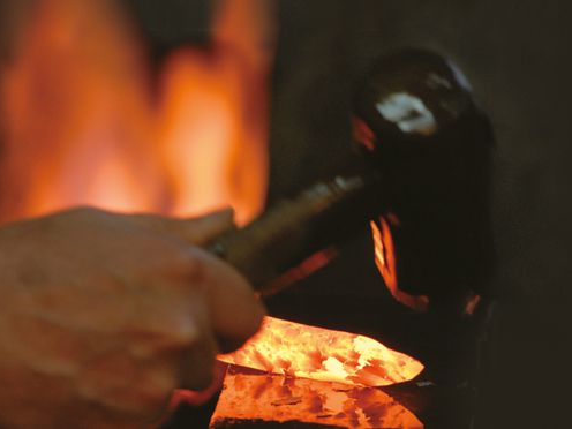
the hammer handle depth (centimetres):
61.8
nearer to lens (pixel <443, 117> / pixel <345, 14>):
pixel <443, 117>
more remote of pixel <1, 153> and the hammer:
pixel <1, 153>
real distance the hammer @ <391, 194> to the hammer handle @ <300, 230> (centimetres):
6.6
pixel <151, 45> distance from lens (centimetres):
78.2
